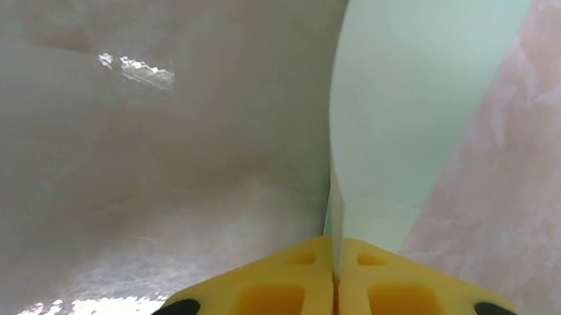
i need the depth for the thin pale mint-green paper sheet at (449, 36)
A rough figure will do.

about 13 cm

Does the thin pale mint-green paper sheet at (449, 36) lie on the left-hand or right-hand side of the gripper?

right

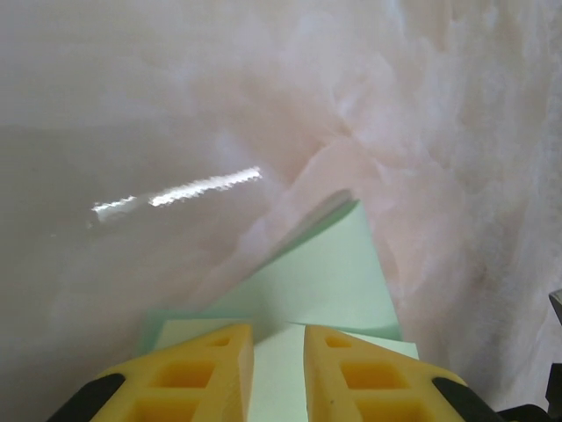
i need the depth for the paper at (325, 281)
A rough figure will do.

about 11 cm

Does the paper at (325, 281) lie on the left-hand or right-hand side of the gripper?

right

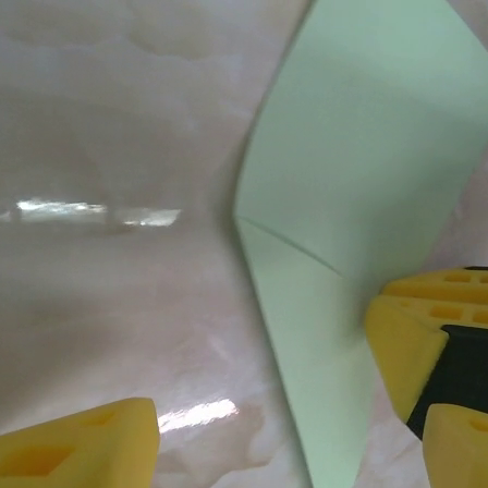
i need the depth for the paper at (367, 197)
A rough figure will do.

about 16 cm

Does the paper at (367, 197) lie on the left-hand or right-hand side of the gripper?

right

